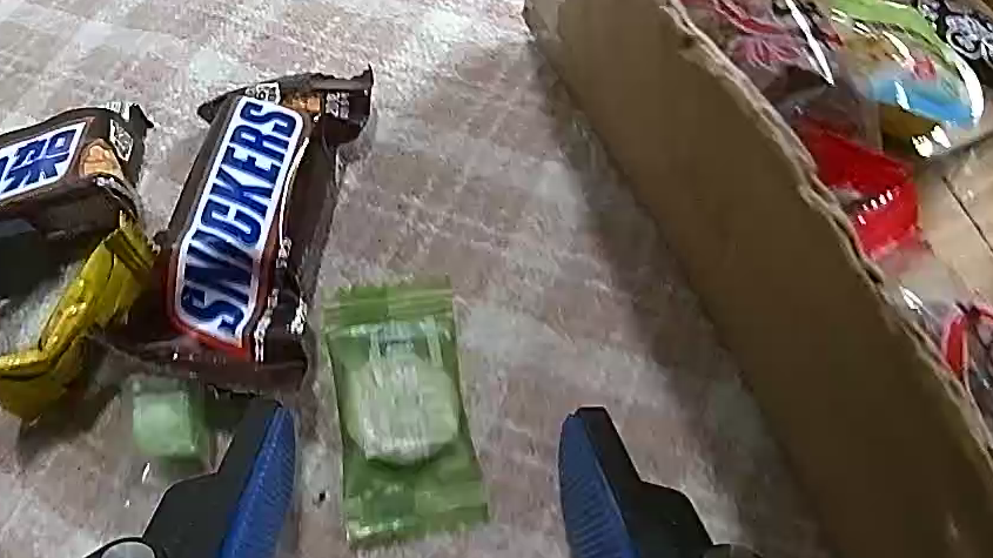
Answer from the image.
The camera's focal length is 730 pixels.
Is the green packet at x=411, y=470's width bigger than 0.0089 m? yes
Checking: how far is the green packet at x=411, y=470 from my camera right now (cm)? 12.0 cm.
